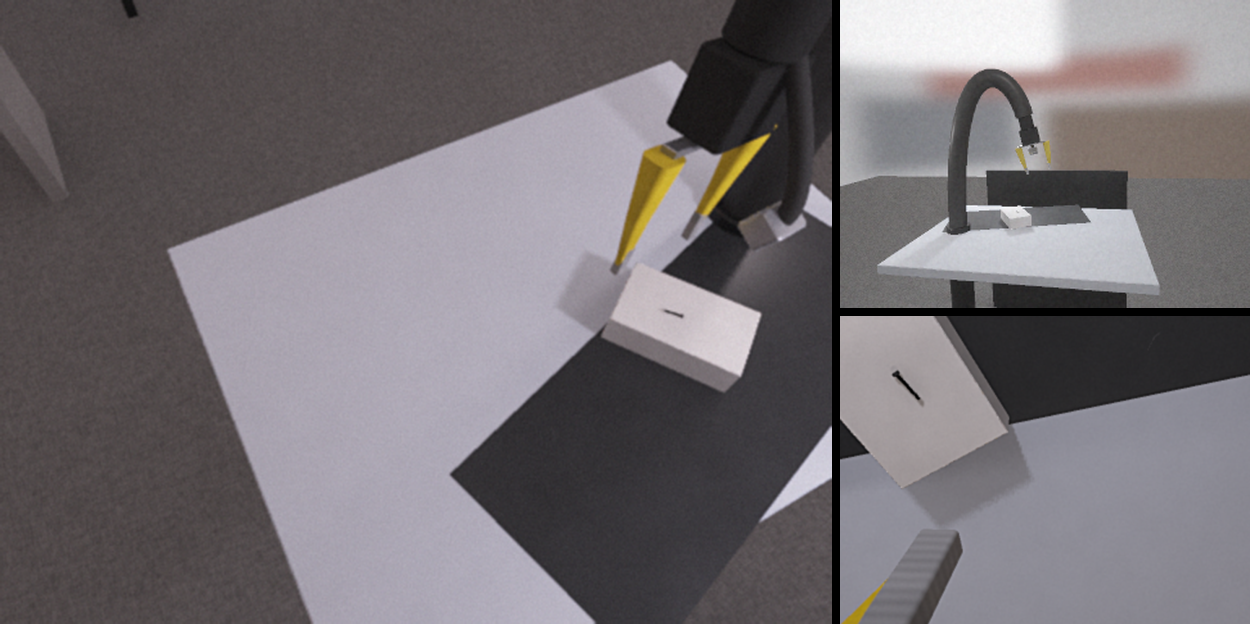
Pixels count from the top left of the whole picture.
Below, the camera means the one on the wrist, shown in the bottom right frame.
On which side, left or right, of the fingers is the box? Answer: Left.
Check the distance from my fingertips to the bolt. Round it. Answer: Approx. 19cm.
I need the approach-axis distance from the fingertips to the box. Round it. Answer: Approx. 14cm.
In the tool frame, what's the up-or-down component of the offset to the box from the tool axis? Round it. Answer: Up 3cm.
